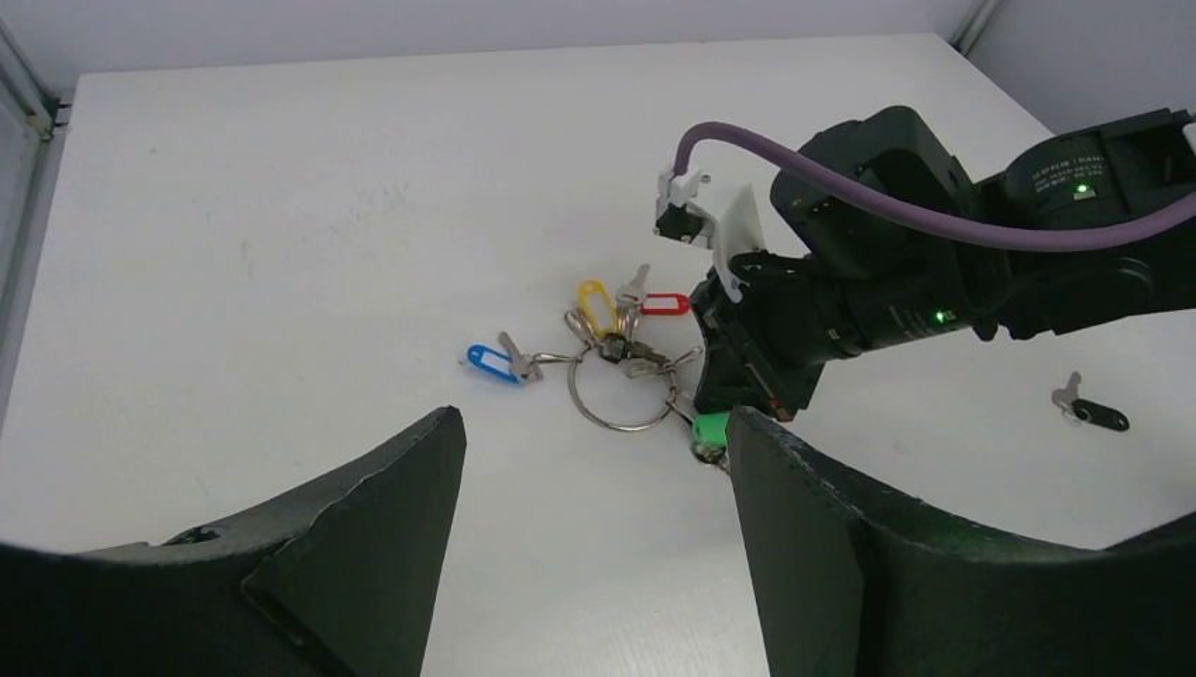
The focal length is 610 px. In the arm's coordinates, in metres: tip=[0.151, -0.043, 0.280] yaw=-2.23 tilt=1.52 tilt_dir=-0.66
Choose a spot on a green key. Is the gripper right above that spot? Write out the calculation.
Green key: at (711, 422)
Spot straight below the gripper: (546, 643)
Error right in the image ≈ 0.108 m
Error up in the image ≈ 0.146 m
Image right, in the arm's axes = (cos(yaw), sin(yaw)) = (cos(-2.23), sin(-2.23)) = (-0.612, -0.790)
Image up, in the arm's axes = (-sin(yaw), cos(yaw)) = (0.790, -0.612)
Move = error right × image right + error up × image up = 0.108 × (-0.612, -0.790) + 0.146 × (0.790, -0.612) = (0.049, -0.175) m
Goal = tip + move = (0.151, -0.043) + (0.049, -0.175) = (0.200, -0.218) m
Distance to move = √(0.049² + (-0.175)²) = 0.182 m
Lined up (within 0.02 m)? 0.182 ≥ 0.02, so no
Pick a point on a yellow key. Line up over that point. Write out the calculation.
Yellow key: at (591, 288)
Spot straight below the gripper: (546, 643)
Error right in the image ≈ 0.020 m
Error up in the image ≈ 0.276 m
Image right, in the arm's axes = (cos(yaw), sin(yaw)) = (cos(-2.23), sin(-2.23)) = (-0.612, -0.790)
Image up, in the arm's axes = (-sin(yaw), cos(yaw)) = (0.790, -0.612)
Move = error right × image right + error up × image up = 0.020 × (-0.612, -0.790) + 0.276 × (0.790, -0.612) = (0.206, -0.185) m
Goal = tip + move = (0.151, -0.043) + (0.206, -0.185) = (0.357, -0.228) m
Distance to move = √(0.206² + (-0.185)²) = 0.277 m
Lined up before moving (within 0.02 m)? 0.277 ≥ 0.02, so no
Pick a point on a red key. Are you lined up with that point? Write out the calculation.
Red key: at (674, 306)
Spot straight below the gripper: (546, 643)
Error right in the image ≈ 0.093 m
Error up in the image ≈ 0.268 m
Image right, in the arm's axes = (cos(yaw), sin(yaw)) = (cos(-2.23), sin(-2.23)) = (-0.612, -0.790)
Image up, in the arm's axes = (-sin(yaw), cos(yaw)) = (0.790, -0.612)
Move = error right × image right + error up × image up = 0.093 × (-0.612, -0.790) + 0.268 × (0.790, -0.612) = (0.155, -0.237) m
Goal = tip + move = (0.151, -0.043) + (0.155, -0.237) = (0.306, -0.280) m
Distance to move = √(0.155² + (-0.237)²) = 0.283 m
Lined up (within 0.02 m)? 0.283 ≥ 0.02, so no
